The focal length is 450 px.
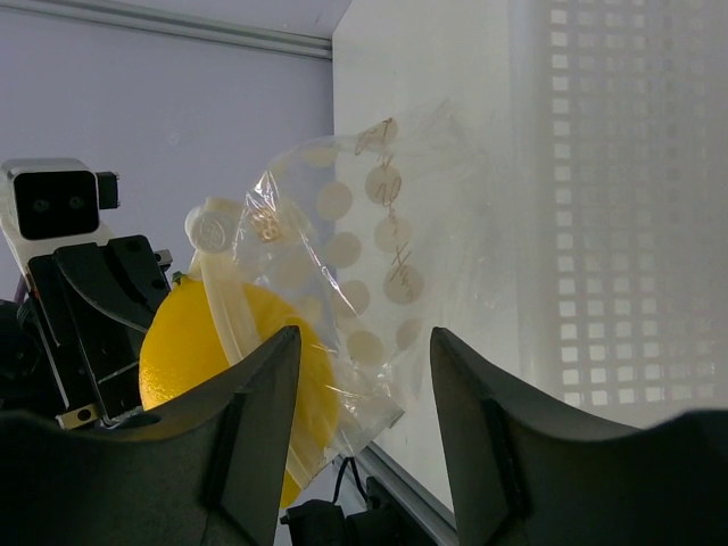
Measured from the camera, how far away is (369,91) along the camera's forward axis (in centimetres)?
65.6

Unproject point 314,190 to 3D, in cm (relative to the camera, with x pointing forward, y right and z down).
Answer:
(16.3, -2.0, -3.2)

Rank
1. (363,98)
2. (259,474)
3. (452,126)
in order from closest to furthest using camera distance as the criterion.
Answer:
(259,474)
(452,126)
(363,98)

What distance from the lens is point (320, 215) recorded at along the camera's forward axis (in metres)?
0.168

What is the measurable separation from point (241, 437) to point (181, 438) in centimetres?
2.6

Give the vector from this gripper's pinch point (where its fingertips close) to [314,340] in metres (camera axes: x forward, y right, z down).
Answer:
(0.020, -0.019, 0.004)

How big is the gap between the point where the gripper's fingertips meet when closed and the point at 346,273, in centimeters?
3.8

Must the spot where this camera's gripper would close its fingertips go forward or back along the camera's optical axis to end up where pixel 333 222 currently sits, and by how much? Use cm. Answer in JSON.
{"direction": "forward", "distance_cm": 2.3}

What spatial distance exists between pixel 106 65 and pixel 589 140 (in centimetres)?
79.2

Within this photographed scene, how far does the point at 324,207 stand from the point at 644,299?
157 mm

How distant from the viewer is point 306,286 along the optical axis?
0.563 ft

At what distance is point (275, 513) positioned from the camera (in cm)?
11.3

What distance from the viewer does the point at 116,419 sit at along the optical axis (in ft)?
0.751

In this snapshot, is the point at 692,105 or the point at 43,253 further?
the point at 43,253

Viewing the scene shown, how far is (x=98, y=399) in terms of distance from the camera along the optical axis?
0.782ft

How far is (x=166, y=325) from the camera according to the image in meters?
0.151

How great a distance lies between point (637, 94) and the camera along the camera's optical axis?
0.214 metres

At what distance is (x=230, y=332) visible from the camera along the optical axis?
0.478 ft

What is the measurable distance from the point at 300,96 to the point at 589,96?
2.368 ft

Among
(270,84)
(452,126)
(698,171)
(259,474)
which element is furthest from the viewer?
(270,84)

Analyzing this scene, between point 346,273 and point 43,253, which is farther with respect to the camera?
point 43,253

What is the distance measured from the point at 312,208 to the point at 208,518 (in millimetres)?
116

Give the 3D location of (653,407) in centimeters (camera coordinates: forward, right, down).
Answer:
(20.8, 13.5, 6.1)

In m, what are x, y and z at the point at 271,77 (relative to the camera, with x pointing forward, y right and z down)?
(0.820, -0.180, -0.370)

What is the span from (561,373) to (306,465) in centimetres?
12.2

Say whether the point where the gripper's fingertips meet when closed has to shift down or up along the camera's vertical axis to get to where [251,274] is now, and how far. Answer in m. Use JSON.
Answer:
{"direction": "up", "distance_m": 0.020}

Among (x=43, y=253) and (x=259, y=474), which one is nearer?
(x=259, y=474)
